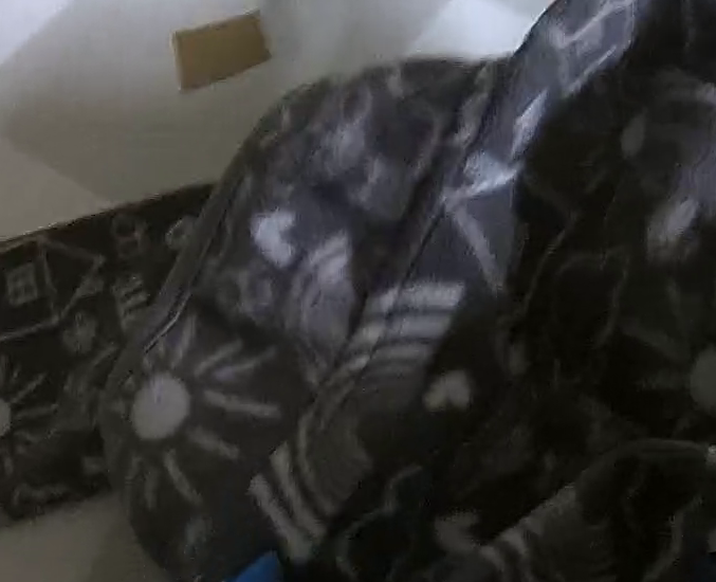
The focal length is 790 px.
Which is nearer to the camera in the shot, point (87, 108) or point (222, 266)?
point (222, 266)

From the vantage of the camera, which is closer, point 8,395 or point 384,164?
point 384,164

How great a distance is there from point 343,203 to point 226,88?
0.583 ft

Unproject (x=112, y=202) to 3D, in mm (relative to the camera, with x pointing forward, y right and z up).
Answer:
(305, -98, 36)

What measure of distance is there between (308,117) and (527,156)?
2.20 inches

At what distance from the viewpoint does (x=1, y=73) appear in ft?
1.09

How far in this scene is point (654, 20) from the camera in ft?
0.66

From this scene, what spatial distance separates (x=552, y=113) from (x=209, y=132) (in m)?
0.17

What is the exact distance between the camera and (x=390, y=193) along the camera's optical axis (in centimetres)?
18.6

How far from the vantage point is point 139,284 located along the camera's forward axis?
0.28 meters

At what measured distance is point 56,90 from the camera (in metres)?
0.33

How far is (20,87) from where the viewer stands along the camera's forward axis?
330 millimetres

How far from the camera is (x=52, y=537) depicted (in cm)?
23.4

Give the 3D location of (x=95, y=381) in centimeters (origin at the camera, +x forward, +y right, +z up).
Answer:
(25.0, -8.7, -2.8)

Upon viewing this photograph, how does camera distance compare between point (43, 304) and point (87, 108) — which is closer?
point (43, 304)

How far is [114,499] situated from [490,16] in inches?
11.33

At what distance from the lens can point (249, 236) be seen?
0.616 feet

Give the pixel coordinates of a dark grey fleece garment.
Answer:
[586,276]
